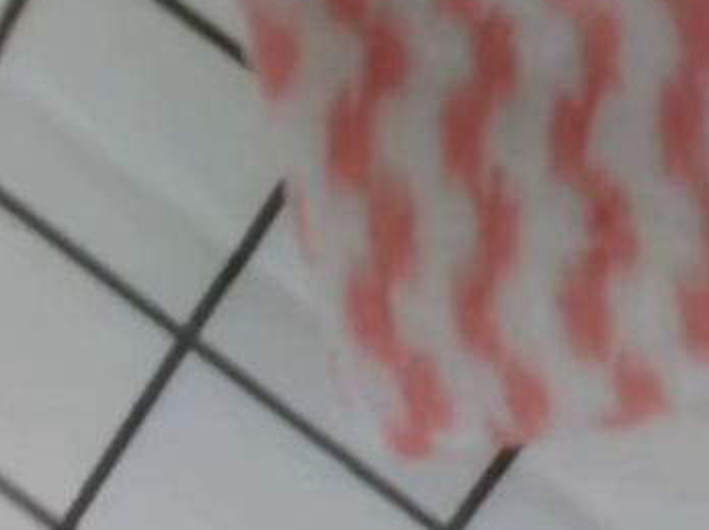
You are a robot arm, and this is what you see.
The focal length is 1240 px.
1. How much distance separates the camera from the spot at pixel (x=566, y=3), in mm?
179 mm
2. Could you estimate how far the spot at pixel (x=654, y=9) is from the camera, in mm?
176 mm
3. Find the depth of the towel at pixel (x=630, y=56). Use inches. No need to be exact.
7 in
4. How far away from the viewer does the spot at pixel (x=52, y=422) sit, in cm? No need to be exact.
21 cm
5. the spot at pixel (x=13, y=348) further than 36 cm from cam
nope
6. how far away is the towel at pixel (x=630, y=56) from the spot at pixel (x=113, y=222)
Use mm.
84 mm
